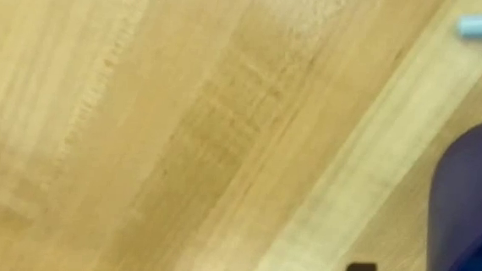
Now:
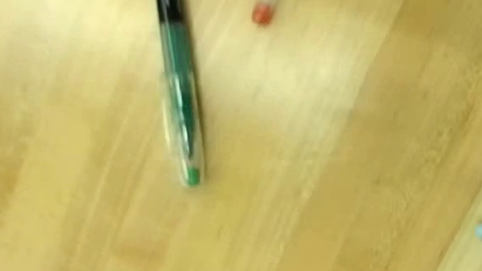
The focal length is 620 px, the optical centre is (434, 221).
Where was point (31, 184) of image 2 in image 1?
out of view
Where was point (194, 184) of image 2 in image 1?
out of view
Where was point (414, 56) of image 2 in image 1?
out of view
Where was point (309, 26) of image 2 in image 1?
out of view
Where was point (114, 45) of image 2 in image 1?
out of view
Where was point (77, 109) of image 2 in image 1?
out of view
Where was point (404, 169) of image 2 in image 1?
out of view
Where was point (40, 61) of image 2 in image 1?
out of view
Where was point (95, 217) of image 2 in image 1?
out of view
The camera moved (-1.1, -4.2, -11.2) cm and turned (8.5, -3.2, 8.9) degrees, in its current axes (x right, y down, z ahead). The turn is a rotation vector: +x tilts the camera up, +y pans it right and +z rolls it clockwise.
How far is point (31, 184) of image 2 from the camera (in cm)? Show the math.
Match in image 1: out of view, so can't triangulate
Estimated depth ~ 31.0 cm
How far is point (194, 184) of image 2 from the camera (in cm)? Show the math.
Match in image 1: out of view, so can't triangulate
Estimated depth ~ 30.4 cm
